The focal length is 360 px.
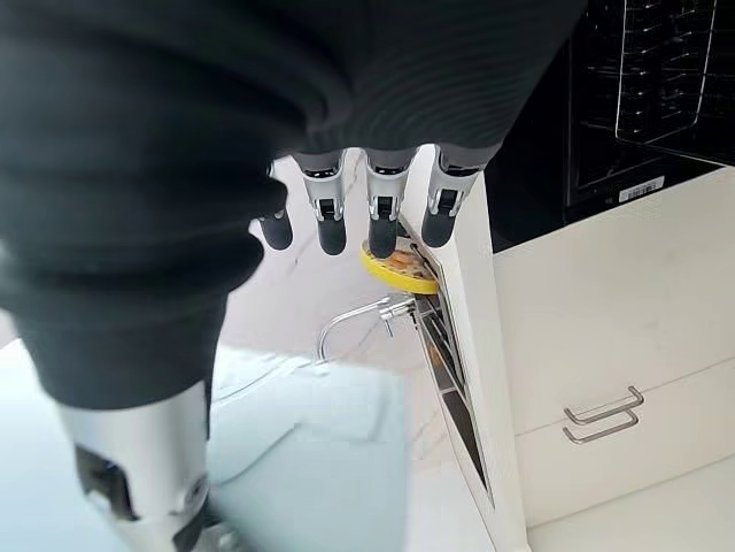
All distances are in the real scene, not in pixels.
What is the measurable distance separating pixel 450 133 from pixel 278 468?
5.35 inches

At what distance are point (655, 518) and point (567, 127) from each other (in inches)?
37.44

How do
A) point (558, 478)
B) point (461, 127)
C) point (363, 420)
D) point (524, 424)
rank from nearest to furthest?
point (461, 127) → point (363, 420) → point (524, 424) → point (558, 478)

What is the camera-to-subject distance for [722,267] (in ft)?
1.68

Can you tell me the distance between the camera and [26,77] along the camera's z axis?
36 mm

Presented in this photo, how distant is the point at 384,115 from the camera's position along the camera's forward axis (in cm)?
7.6

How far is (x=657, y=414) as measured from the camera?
712 millimetres

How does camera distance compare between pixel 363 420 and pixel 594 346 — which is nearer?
pixel 363 420

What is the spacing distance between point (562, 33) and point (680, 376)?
833 mm

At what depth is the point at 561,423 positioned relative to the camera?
0.68 metres

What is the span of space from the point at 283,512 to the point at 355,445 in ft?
0.12

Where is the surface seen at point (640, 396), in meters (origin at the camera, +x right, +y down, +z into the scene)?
(0.529, 0.186, 0.662)

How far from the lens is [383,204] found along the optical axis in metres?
0.16

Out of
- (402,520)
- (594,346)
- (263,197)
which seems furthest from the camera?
(594,346)

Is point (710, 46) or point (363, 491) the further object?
point (710, 46)

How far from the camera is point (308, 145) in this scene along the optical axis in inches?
3.30

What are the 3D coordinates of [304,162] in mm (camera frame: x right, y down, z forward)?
(-14, -42, 116)

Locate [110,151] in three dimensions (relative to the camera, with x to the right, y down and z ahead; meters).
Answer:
(-0.027, -0.016, 0.041)

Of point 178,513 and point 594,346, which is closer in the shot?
point 178,513

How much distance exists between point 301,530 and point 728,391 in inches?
38.31

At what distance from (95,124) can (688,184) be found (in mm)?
589

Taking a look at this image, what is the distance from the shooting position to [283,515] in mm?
136

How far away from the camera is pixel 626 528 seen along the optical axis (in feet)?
2.72
